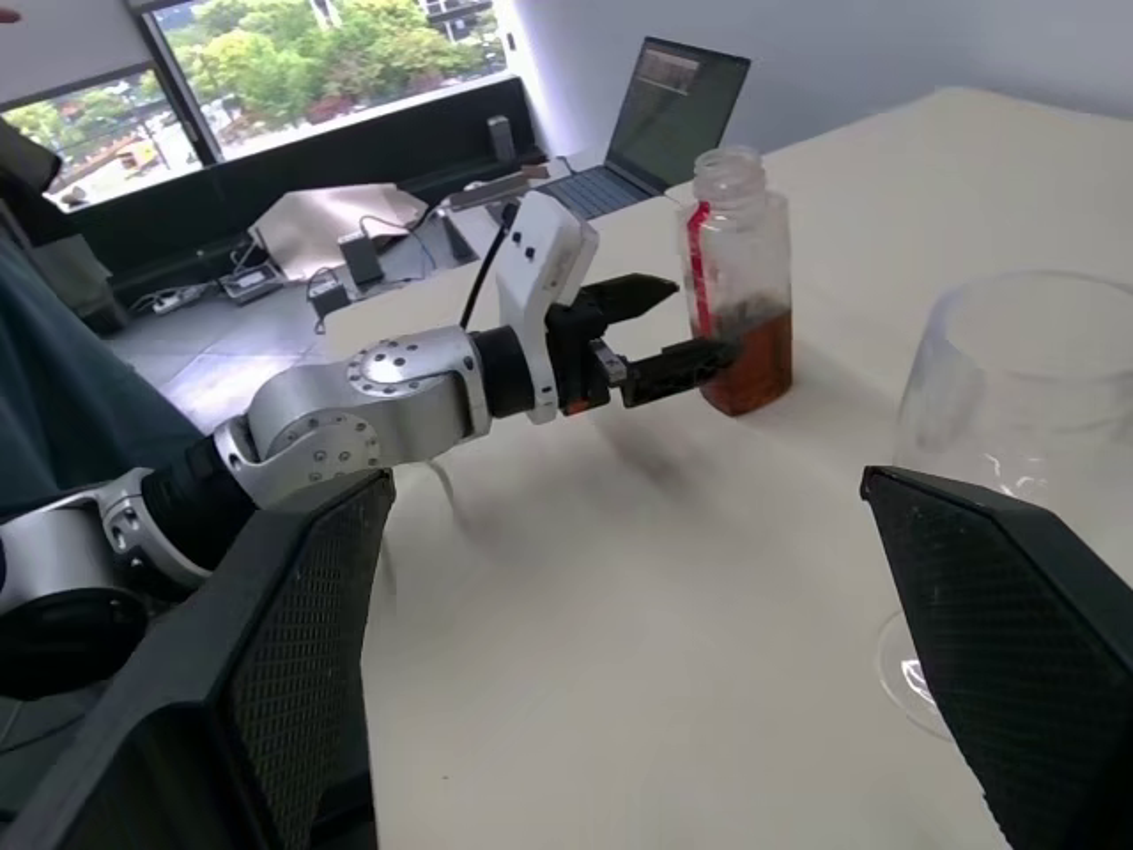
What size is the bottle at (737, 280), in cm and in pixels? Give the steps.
Actual span ≈ 15.5 cm
Opposite edges: (730, 147), (744, 412)
Span in the image = √((744 − 730)² + (412 − 147)²) = 265 px
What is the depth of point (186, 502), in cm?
31.8
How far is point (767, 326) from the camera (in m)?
0.40
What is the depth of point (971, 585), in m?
0.08
